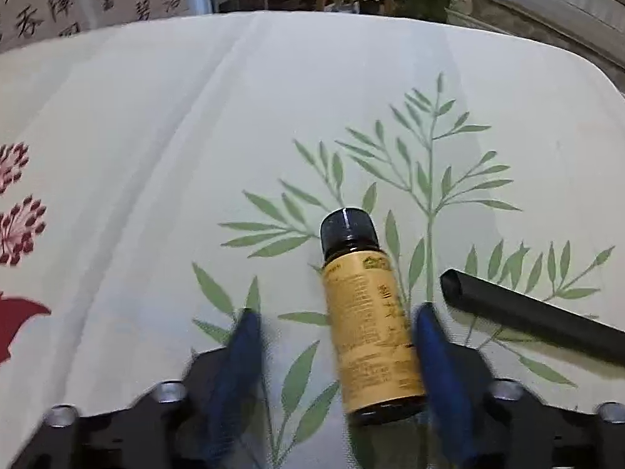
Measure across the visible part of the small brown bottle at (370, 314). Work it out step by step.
True span ≈ 2.4 cm
Edges: (329, 324), (403, 307)
Span in the image = √((403 - 329)² + (324 - 307)²) = 76 px
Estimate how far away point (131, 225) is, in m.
0.152
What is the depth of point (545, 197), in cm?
17.4
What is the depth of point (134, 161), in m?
0.177
